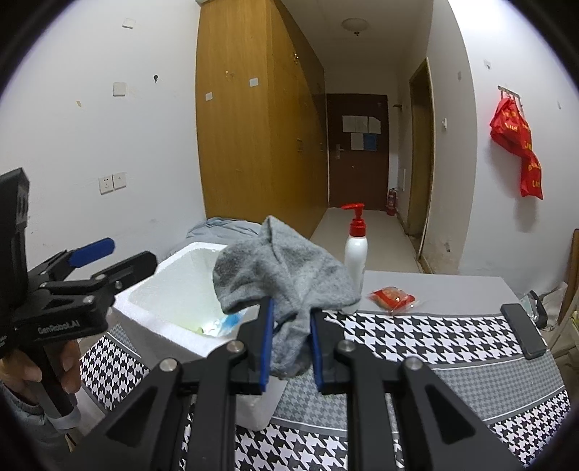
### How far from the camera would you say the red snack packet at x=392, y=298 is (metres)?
0.387 metres

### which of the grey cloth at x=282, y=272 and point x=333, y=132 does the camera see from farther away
point x=333, y=132

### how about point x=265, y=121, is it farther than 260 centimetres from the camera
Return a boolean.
false

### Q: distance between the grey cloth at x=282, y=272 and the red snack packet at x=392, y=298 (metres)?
0.344 metres

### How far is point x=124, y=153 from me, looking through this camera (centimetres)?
86.4 centimetres

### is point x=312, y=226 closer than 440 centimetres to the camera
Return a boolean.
true

